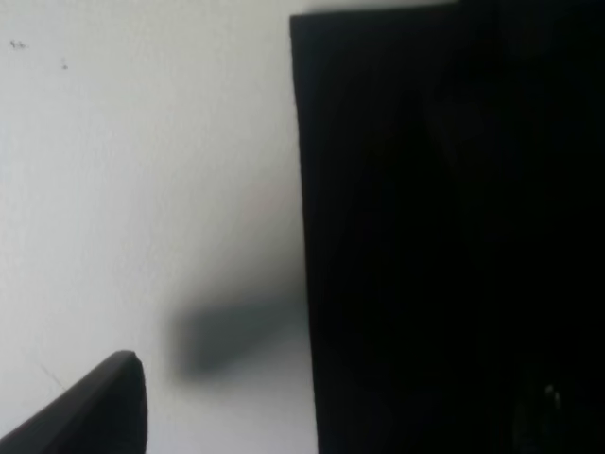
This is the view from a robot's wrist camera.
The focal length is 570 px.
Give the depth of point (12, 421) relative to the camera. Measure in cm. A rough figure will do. Its depth is about 15 cm.
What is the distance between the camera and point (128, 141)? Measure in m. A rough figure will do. It's about 0.12 m away.
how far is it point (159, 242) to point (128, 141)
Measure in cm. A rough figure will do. Estimated: 2 cm.
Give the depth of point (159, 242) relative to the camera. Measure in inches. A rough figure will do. About 5 in from the camera.
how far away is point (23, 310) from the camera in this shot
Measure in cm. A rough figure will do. It's 14 cm away.
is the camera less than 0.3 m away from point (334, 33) Yep.
